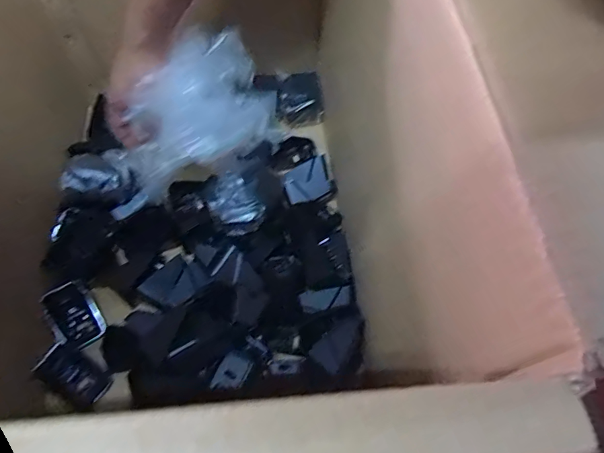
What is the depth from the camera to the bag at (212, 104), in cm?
55.2
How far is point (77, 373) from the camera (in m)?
0.496
